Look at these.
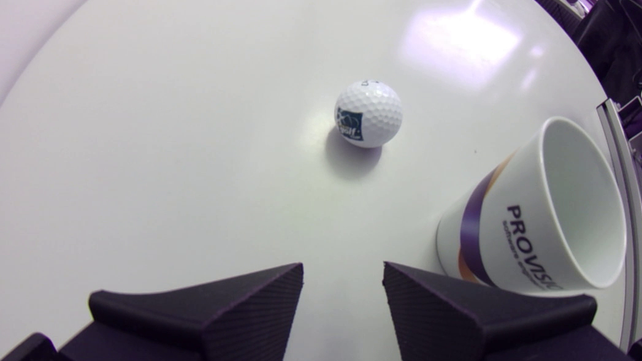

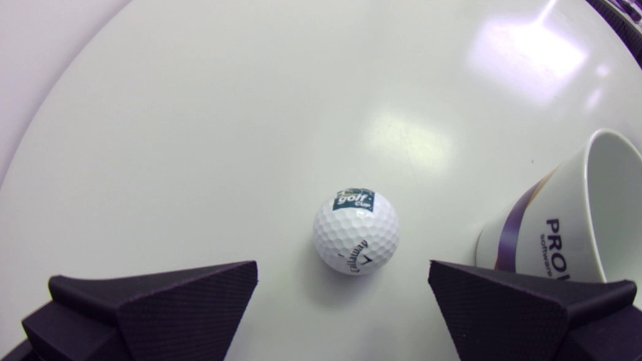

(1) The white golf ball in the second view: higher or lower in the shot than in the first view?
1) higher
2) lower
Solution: 2) lower
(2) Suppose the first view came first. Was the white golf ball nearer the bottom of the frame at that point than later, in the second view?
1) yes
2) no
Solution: 2) no
